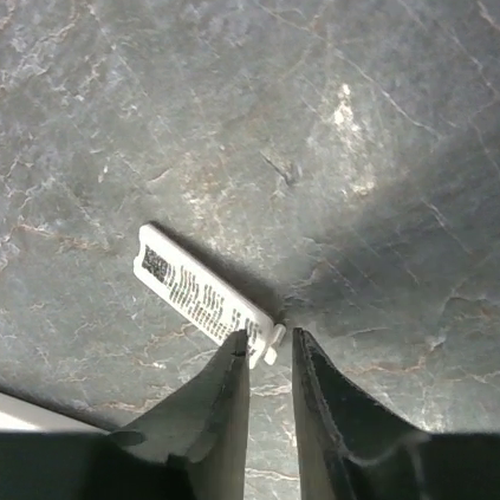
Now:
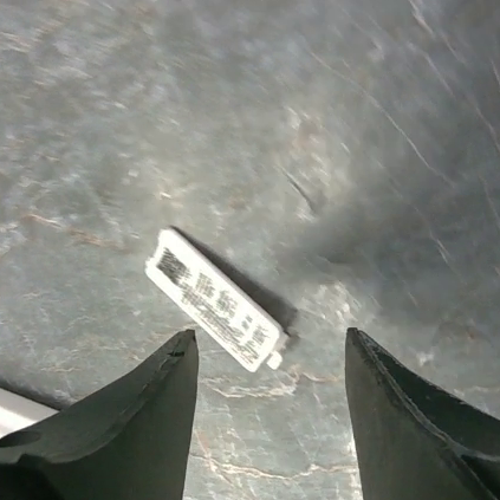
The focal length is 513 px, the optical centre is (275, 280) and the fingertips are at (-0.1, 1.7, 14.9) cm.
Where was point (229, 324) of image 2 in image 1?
[219, 320]
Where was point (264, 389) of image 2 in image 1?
[270, 387]
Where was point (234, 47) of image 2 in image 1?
[179, 14]
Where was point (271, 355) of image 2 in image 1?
[266, 350]
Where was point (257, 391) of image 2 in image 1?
[263, 390]
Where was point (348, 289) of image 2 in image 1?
[339, 270]
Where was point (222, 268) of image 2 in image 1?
[206, 261]
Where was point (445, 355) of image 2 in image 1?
[457, 336]
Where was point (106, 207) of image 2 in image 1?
[87, 208]
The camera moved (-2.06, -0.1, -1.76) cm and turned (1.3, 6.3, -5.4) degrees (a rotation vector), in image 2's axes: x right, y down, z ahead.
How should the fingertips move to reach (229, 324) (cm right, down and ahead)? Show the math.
Match in image 1: (219, 320)
Lens distortion: small
Corrected for the turn = (219, 320) rotated by (-1.3, -6.3, 5.4) degrees = (157, 324)
Parallax in x = 157 − 229 = -72 px
Pixels from centre = 157 − 275 = -118 px
Depth = (focal length × move right − pixels from centre × move ahead) / parallax = (513 × (-2.06) − (-118) × (-1.76)) / (-72) = (-1056.78 − 207.68) / (-72) = -1264.46 / (-72) = 17.6 cm
Right of the camera = (x − centre x) × depth / focal length = (229 − 275) × 17.6 / 513 = -1.6 cm
Down from the camera = (y − centre y) × depth / focal length = (324 − 280) × 17.6 / 513 = 1.5 cm
Offset = (right, down, depth) − fingertips = (-1.6, 1.5, 17.6) − (-0.1, 1.7, 14.9) = (-1.5, -0.2, 2.7) cm
Between the fingers? no
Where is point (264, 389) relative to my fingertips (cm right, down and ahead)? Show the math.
Match in image 1: (270, 387)
Lens distortion: small
Corrected for the turn = (270, 387) rotated by (-1.3, -6.3, 5.4) degrees = (202, 396)
Parallax in x = 202 − 264 = -62 px
Pixels from centre = 202 − 275 = -73 px
Depth = (focal length × move right − pixels from centre × move ahead) / parallax = (513 × (-2.06) − (-73) × (-1.76)) / (-62) = (-1056.78 − 128.48) / (-62) = -1185.26 / (-62) = 19.1 cm
Right of the camera = (x − centre x) × depth / focal length = (264 − 275) × 19.1 / 513 = -0.4 cm
Down from the camera = (y − centre y) × depth / focal length = (389 − 280) × 19.1 / 513 = 4.1 cm
Offset = (right, down, depth) − fingertips = (-0.4, 4.1, 19.1) − (-0.1, 1.7, 14.9) = (-0.3, 2.4, 4.2) cm
Between the fingers? no
